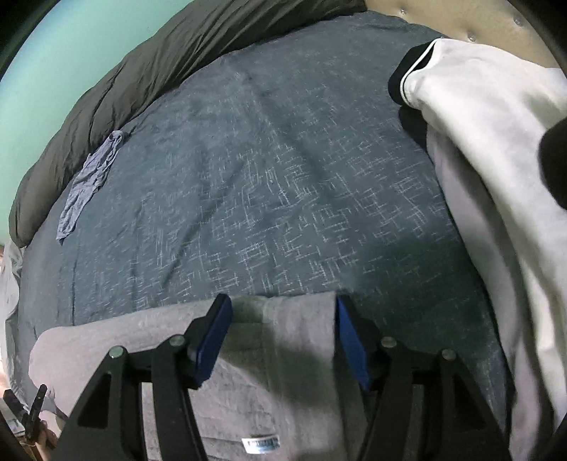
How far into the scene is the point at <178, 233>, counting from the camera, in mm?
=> I'd say 205 millimetres.
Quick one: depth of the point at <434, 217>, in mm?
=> Close to 131 millimetres.
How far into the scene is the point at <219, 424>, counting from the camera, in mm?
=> The point at <219, 424> sits about 110 millimetres away.
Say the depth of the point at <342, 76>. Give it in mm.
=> 226 millimetres, roughly.
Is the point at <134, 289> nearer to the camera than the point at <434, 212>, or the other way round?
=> Looks like the point at <434, 212>.
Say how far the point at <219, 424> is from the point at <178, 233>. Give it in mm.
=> approx 178 millimetres
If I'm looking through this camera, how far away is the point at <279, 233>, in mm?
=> I'd estimate 168 millimetres.
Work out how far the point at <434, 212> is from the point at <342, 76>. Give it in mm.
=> ~228 millimetres
